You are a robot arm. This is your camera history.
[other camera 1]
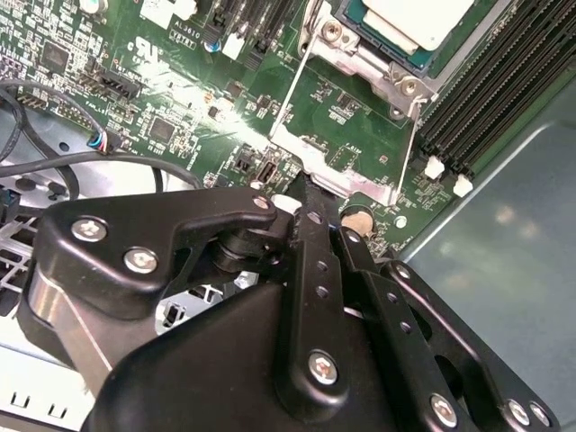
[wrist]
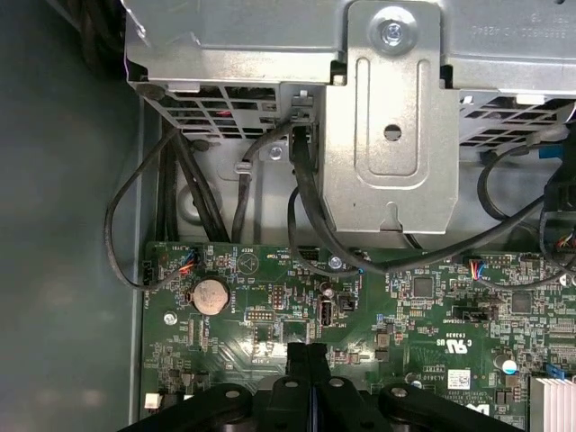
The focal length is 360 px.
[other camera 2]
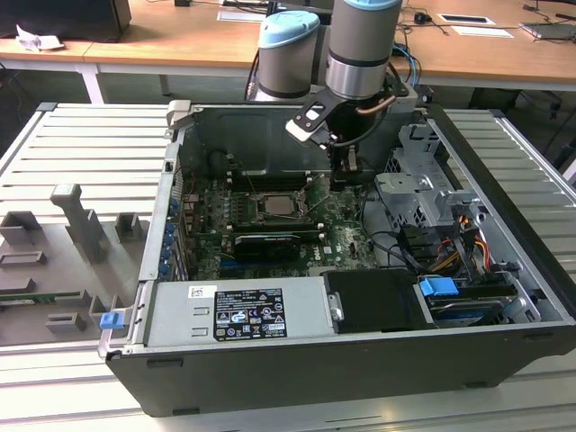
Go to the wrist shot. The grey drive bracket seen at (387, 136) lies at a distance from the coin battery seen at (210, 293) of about 12.9 cm.
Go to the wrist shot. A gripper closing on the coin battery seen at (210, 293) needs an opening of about 2.2 cm.
